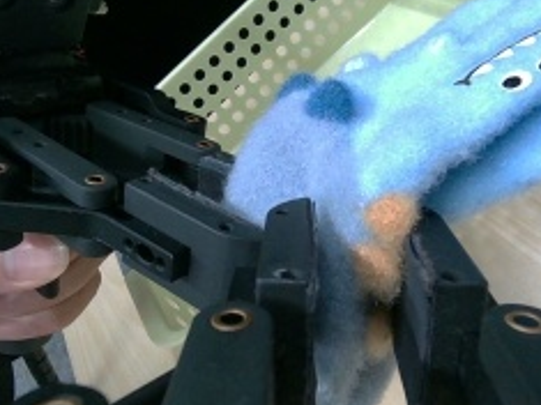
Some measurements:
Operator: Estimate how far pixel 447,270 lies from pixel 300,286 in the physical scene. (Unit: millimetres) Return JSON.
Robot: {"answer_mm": 23}
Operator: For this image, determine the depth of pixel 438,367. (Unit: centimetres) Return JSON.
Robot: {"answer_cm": 7.3}
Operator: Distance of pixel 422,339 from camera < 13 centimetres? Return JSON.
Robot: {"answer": true}
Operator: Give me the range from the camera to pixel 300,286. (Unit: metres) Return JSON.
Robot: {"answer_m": 0.070}
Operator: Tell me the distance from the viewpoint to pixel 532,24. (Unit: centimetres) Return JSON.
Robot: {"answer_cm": 9.3}
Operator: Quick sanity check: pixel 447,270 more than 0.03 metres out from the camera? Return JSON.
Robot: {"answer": true}
